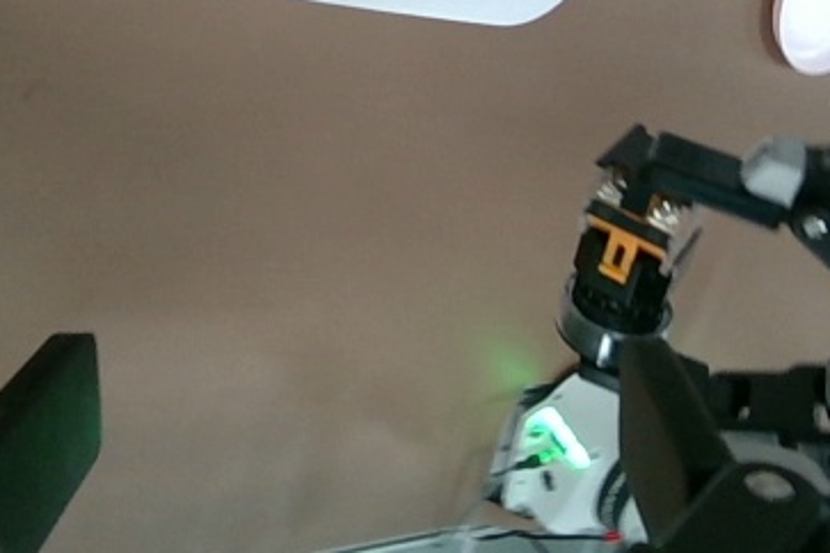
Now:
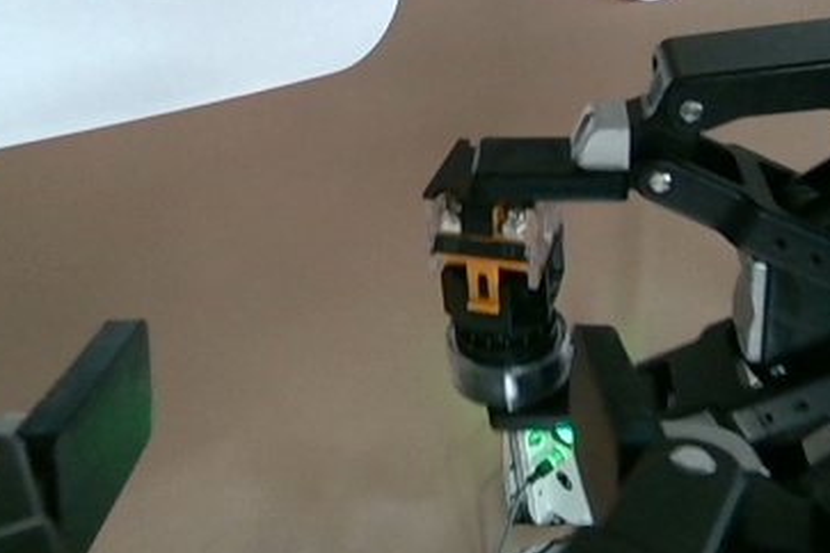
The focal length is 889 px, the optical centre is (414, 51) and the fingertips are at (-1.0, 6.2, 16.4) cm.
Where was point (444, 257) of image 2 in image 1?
[594, 219]
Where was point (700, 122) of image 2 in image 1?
out of view
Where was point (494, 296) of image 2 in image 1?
[625, 268]
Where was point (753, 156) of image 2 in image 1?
out of view
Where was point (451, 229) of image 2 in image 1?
[609, 199]
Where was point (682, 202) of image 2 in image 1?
[827, 252]
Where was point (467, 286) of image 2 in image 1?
[604, 251]
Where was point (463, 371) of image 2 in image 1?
[569, 318]
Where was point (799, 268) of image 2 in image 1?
out of view
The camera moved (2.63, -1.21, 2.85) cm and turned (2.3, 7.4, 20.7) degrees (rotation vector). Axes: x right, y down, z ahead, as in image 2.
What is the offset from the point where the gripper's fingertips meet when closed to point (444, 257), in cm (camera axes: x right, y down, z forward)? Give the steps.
Match in image 1: (594, 219)
Lens distortion: small
Corrected for the turn = (594, 219) rotated by (-2.3, -7.4, -20.7) degrees = (533, 198)
Shift in x = 533 - 444 = 89 px
Pixels from centre = 533 - 414 = 119 px
Depth = (focal length * move right - pixels from centre * move ahead) / shift = (889 * 2.63 - 119 * 2.85) / 89 = (2338.07 - 339.15) / 89 = 1998.92 / 89 = 22.5 cm
Right of the camera = (x - centre x) * depth / focal length = (444 - 414) * 22.5 / 889 = 0.8 cm
Down from the camera = (y - centre y) * depth / focal length = (257 - 51) * 22.5 / 889 = 5.2 cm
From the fingertips = (right, down, depth) - fingertips = (0.8, 5.2, 22.5) - (-1.0, 6.2, 16.4) = (1.8, -1.0, 6.1) cm
Between the fingers? no
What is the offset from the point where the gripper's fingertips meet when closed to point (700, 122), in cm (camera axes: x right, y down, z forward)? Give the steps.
Match in image 1: out of view, so can't triangulate
Depth by eye ~ 20.4 cm
Right of the camera = (x - centre x) * depth / focal length = (700 - 414) * 20.4 / 889 = 6.6 cm
Down from the camera = (y - centre y) * depth / focal length = (122 - 51) * 20.4 / 889 = 1.6 cm
From the fingertips = (right, down, depth) - fingertips = (6.6, 1.6, 20.4) - (-1.0, 6.2, 16.4) = (7.6, -4.6, 4.0) cm
Between the fingers? no
